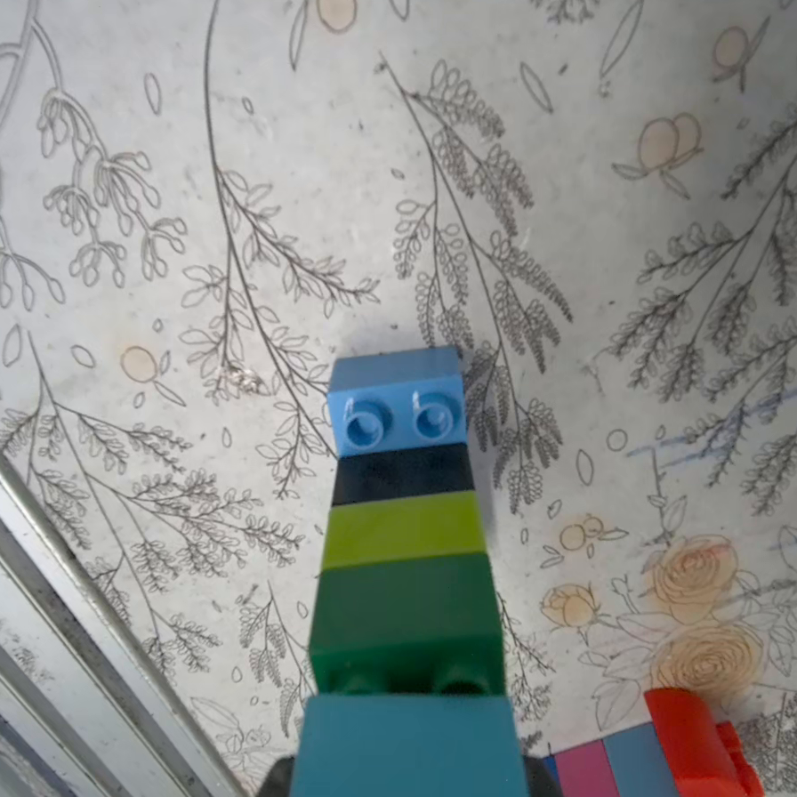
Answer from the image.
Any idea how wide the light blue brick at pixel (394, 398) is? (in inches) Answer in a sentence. From the image, the width of the light blue brick at pixel (394, 398) is estimated at 1.2 in.
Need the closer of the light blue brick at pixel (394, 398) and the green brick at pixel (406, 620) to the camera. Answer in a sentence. In the comparison between the light blue brick at pixel (394, 398) and the green brick at pixel (406, 620), the closer to the camera is the green brick.
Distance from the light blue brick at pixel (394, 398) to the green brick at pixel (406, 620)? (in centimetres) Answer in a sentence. distance from the green brick at pixel (406, 620) to the light blue brick at pixel (394, 398) is roughly 5.4 cm
